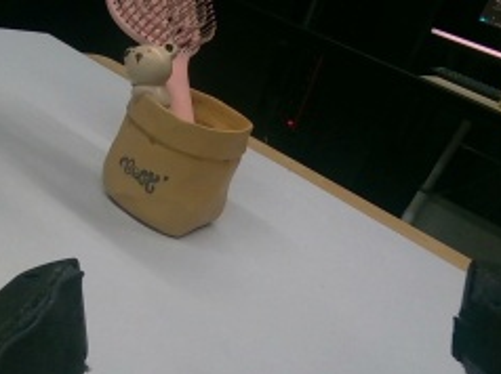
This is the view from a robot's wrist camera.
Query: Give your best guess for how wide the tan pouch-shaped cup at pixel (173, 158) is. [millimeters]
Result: 77
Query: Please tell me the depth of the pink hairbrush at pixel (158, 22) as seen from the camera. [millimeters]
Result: 297
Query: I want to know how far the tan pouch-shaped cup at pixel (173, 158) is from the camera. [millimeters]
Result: 269
